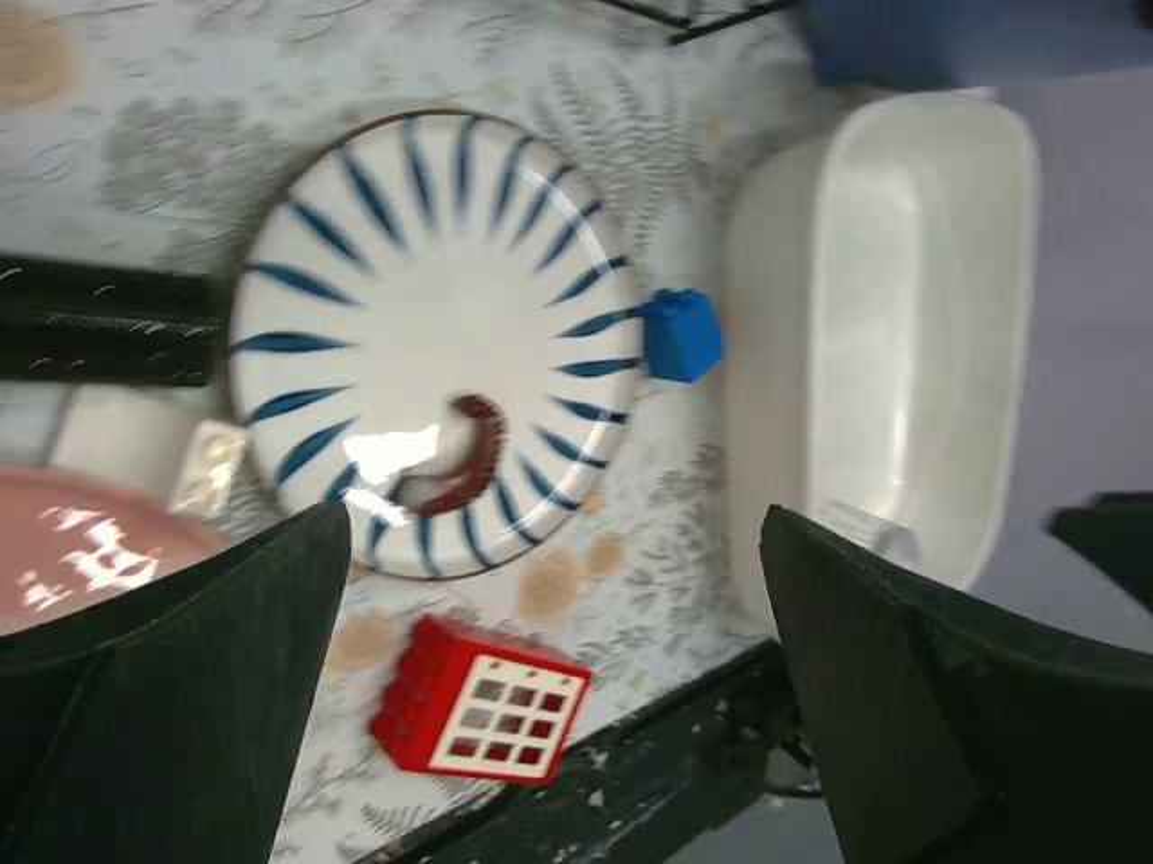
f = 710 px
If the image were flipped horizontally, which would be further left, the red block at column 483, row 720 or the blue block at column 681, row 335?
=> the blue block
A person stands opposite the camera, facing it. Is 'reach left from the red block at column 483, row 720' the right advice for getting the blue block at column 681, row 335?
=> yes
